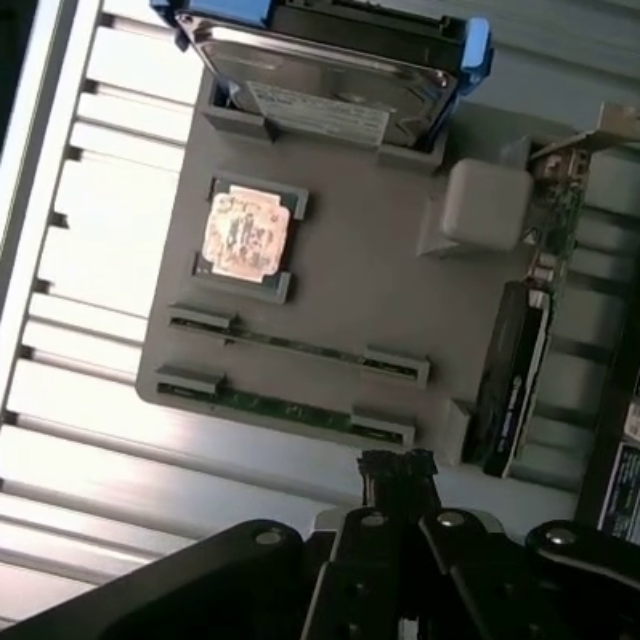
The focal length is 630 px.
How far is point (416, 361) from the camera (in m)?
0.342
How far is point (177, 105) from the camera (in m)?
0.366
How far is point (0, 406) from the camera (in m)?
0.367
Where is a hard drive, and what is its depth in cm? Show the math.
Pixel: (307, 58)
Endpoints: (162, 18), (463, 94)
Size in pixels = sqrt((463 - 162)^2 + (94 - 18)^2) = 310 px
Real size: about 11.2 cm
Depth = focal length * real size / size in pixels = 630 * 11.2 / 310 = 22.8 cm
